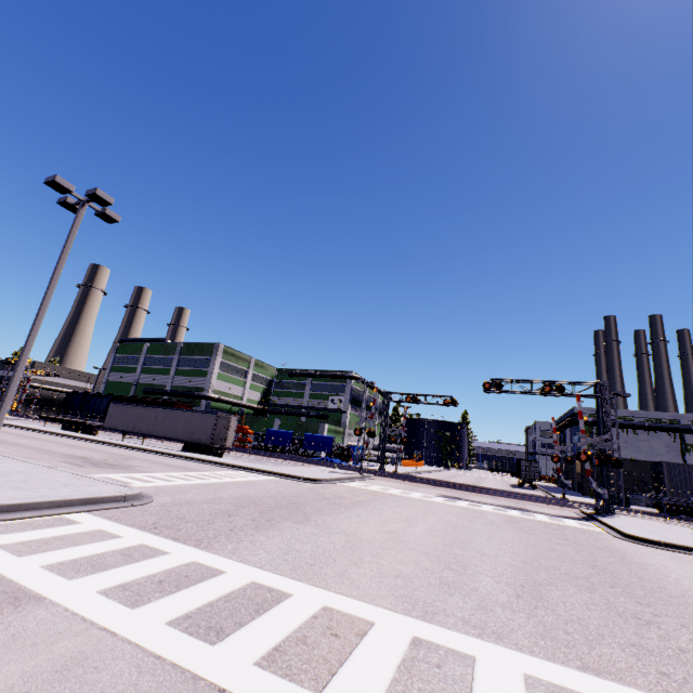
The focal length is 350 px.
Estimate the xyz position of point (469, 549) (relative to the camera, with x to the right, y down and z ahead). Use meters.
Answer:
(3.60, 5.95, 10.16)

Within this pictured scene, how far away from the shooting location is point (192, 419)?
31.1 meters

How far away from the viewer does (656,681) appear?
4.57m

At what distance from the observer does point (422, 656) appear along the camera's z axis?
14.5 feet

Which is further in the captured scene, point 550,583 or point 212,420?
point 212,420

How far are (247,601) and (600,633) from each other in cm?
581

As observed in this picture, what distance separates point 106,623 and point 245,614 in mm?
1690

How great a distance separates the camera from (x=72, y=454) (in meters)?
20.0

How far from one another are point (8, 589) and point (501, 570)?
31.3 ft

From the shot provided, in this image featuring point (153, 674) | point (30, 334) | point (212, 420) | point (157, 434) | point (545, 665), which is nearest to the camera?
point (153, 674)

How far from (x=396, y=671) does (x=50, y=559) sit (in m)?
5.87

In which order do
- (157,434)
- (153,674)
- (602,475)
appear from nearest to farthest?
(153,674), (602,475), (157,434)

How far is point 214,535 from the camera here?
833 centimetres

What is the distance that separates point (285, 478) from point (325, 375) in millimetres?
40349

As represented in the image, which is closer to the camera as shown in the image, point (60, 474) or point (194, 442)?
point (60, 474)

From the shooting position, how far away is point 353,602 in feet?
18.7

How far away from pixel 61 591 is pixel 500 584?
26.3ft

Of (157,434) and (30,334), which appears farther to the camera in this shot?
(157,434)

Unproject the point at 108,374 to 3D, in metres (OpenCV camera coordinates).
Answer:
(-42.40, 4.93, 61.81)

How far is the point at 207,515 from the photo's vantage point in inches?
396

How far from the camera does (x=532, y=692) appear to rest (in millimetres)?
4008

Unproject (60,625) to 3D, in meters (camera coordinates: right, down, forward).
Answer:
(-3.39, 3.30, 4.11)

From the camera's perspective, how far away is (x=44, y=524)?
7.52m
